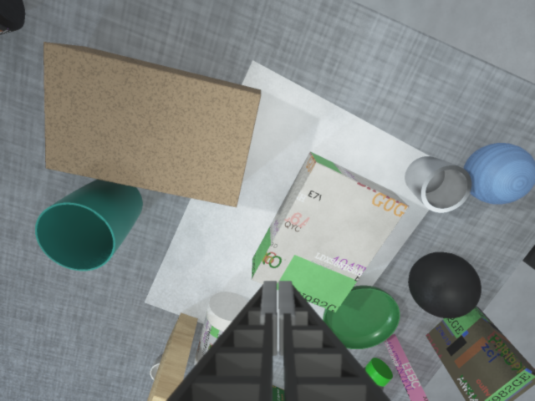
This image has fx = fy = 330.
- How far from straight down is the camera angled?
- approximately 22°
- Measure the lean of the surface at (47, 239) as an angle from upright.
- approximately 0°
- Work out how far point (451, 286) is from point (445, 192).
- approximately 90 mm
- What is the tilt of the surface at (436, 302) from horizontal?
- approximately 37°
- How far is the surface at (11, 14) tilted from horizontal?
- approximately 90°
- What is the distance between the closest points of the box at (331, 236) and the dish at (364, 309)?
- approximately 6 mm
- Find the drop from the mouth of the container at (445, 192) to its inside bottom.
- approximately 35 mm
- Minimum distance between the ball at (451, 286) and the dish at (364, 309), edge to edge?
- approximately 21 mm
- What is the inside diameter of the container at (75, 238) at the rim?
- approximately 59 mm
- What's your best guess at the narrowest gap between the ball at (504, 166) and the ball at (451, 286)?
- approximately 61 mm
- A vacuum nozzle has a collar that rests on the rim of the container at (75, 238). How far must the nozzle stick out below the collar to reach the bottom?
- approximately 77 mm
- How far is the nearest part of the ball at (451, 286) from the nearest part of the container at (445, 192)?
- approximately 57 mm
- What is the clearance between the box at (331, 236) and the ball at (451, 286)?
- approximately 55 mm
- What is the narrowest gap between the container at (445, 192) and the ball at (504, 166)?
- approximately 5 mm
